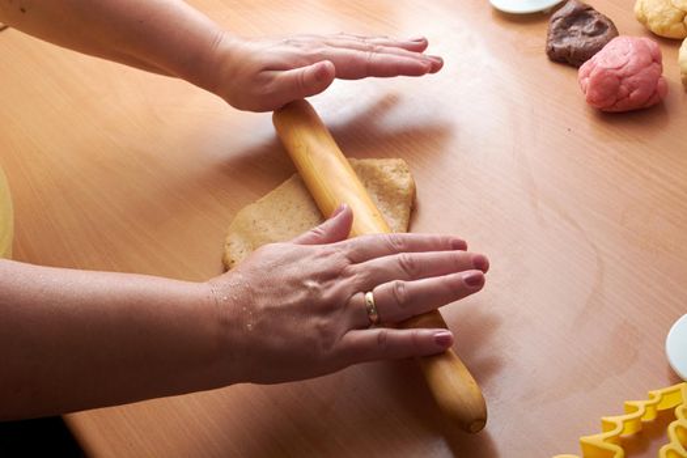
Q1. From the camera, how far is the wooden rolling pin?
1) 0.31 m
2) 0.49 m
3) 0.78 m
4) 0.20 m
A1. 3) 0.78 m

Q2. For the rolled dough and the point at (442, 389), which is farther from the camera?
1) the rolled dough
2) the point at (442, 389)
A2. 1) the rolled dough

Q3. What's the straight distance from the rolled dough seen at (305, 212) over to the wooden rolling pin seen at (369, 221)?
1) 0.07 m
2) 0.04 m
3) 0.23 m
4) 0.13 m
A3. 1) 0.07 m

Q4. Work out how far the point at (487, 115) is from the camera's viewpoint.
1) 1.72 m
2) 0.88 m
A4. 2) 0.88 m

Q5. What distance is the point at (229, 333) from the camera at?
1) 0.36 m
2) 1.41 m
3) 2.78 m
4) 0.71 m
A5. 4) 0.71 m

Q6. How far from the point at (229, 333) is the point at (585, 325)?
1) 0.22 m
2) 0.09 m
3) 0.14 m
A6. 1) 0.22 m

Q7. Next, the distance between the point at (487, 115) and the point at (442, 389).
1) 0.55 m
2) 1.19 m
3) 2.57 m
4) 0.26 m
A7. 4) 0.26 m

